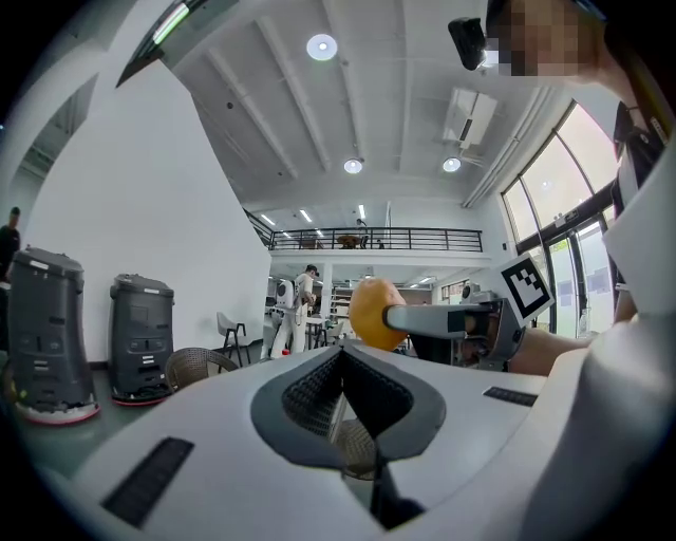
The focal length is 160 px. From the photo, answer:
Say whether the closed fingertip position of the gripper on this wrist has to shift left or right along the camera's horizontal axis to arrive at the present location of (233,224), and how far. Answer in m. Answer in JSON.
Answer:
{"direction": "left", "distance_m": 1.808}

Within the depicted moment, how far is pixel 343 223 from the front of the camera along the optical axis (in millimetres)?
8260

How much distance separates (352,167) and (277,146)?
2.880 m

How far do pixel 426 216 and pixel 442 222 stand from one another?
597mm

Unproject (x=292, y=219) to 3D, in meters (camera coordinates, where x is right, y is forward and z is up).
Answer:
(-2.528, 8.256, 2.734)

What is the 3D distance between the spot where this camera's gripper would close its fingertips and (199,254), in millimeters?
2601

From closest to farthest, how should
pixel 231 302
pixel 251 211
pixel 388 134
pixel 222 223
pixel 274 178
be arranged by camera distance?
1. pixel 222 223
2. pixel 231 302
3. pixel 388 134
4. pixel 274 178
5. pixel 251 211

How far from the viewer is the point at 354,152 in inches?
188.52

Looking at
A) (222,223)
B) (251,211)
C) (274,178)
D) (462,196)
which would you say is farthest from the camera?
(251,211)

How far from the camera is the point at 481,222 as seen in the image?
4.150 m

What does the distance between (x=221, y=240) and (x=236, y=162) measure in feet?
16.336

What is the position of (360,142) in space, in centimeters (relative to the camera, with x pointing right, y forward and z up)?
(68.9, 422.0, 401.5)

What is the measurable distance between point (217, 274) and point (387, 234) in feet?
15.543

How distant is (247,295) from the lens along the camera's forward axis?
286.9cm

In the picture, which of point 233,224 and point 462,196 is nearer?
point 233,224

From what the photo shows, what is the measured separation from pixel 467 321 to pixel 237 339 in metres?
2.240

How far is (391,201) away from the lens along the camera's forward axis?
5.644 m

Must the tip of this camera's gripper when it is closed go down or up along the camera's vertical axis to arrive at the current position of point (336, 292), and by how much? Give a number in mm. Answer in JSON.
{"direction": "down", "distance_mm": 704}

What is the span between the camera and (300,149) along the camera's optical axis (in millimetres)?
4788

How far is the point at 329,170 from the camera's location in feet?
18.713

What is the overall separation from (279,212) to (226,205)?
5.846m

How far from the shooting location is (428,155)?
4125 mm

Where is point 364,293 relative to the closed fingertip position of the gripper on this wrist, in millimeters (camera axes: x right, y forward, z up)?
(20, 59, 28)

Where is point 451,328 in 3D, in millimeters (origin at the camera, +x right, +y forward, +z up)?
(94, 113, -49)

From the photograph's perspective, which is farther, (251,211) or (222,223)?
(251,211)

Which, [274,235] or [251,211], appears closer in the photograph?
[274,235]

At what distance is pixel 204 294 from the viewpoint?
191.7 centimetres
